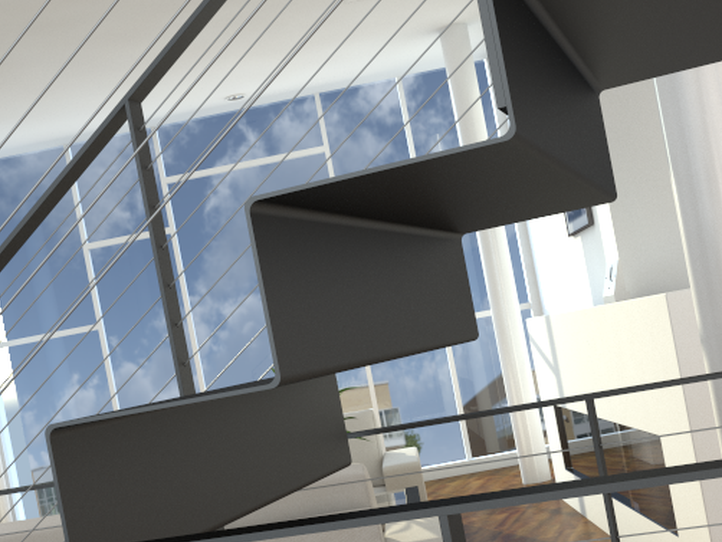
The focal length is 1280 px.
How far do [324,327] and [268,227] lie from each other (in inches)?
5.8

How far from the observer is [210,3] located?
82.6 inches

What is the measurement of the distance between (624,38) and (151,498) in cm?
80

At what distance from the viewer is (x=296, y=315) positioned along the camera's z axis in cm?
121

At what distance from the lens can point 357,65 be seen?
7231 millimetres

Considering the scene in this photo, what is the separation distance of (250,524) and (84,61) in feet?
10.9

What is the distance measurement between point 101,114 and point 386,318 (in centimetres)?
589

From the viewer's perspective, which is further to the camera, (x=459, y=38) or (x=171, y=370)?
(x=171, y=370)

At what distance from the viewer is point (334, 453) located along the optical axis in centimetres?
199

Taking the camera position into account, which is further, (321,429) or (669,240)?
(669,240)

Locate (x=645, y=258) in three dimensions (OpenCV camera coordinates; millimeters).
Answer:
(1134, -46, 5222)

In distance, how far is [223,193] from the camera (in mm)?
7757

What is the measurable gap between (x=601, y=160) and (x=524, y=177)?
1.51 ft

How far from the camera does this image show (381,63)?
24.0 ft

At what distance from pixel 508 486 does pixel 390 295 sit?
5.27m

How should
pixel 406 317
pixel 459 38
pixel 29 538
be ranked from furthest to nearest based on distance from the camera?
1. pixel 459 38
2. pixel 29 538
3. pixel 406 317

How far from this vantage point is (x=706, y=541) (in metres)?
3.27

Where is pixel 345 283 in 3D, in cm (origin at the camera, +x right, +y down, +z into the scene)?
(-2, 1, 138)

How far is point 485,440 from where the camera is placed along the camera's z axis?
766 cm

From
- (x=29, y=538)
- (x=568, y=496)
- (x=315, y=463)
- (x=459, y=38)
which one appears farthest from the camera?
(x=459, y=38)

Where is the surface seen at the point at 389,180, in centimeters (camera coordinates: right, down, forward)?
(2, -8, 118)

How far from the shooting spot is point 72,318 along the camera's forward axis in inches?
304
